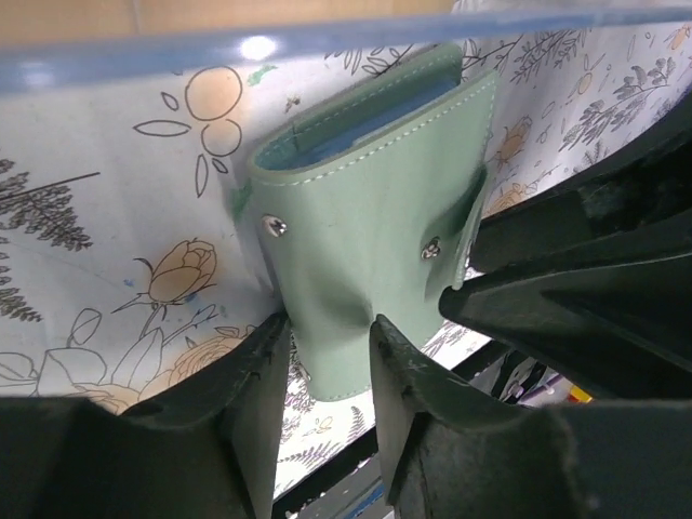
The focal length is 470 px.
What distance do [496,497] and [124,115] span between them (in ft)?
0.282

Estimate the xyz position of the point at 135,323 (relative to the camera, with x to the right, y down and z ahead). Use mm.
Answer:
(-52, 16, 113)

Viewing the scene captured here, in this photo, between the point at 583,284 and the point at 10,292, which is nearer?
the point at 10,292

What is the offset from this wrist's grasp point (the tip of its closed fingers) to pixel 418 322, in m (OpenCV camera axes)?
(0.035, 0.004, 0.034)

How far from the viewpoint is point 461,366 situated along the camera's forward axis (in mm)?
310

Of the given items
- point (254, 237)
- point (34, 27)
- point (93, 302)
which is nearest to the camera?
point (34, 27)

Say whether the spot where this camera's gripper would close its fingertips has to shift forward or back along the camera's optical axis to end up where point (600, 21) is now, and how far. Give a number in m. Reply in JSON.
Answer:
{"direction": "forward", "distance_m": 0.033}

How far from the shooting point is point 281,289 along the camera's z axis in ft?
0.438

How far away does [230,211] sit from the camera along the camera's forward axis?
11.4 cm

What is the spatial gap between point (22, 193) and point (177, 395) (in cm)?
4.6

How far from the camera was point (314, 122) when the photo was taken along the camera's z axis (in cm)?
11.5

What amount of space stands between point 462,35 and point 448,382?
3.93 inches

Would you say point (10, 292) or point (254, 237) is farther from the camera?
point (254, 237)

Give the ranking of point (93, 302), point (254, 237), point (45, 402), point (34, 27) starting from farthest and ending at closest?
point (254, 237) > point (93, 302) > point (34, 27) > point (45, 402)

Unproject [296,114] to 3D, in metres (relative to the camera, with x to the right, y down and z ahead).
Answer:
(-0.012, -0.035, 0.112)

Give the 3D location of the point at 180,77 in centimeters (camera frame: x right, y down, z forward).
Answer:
(-3.2, -3.5, 8.9)

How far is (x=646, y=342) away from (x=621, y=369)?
0.054 feet

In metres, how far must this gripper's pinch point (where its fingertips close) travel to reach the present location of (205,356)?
0.038

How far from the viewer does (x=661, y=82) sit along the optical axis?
0.857 feet

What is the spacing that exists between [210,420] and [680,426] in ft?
0.169

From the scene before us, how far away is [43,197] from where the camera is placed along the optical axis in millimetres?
84

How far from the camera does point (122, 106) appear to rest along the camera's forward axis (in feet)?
0.279

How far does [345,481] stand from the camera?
0.896ft

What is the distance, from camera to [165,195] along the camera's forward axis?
3.95 inches

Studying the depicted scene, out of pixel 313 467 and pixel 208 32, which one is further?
pixel 313 467

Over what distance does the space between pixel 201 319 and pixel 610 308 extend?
0.122m

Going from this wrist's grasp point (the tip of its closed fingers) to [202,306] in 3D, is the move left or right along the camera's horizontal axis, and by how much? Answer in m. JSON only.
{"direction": "left", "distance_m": 0.032}
